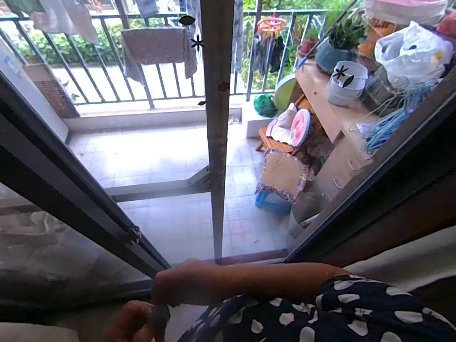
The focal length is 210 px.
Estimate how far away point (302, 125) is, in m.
1.653
